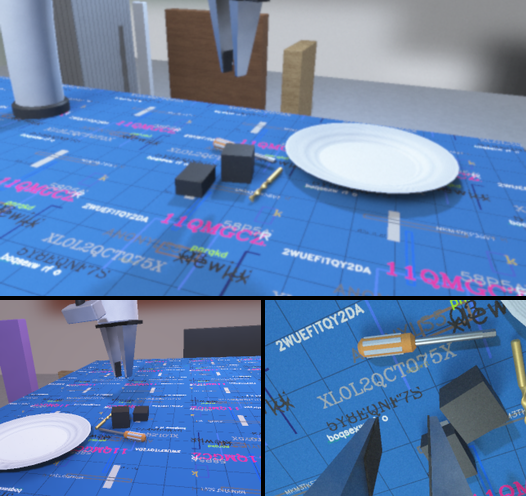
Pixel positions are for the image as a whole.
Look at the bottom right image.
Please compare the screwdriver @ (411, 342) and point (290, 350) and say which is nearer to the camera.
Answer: screwdriver @ (411, 342)
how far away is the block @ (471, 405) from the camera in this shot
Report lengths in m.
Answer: 0.195
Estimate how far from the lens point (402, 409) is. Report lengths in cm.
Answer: 24.5
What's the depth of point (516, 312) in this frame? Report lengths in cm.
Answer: 18.2
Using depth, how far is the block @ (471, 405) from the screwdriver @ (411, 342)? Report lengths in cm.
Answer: 6.3
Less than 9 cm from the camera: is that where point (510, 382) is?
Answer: nope
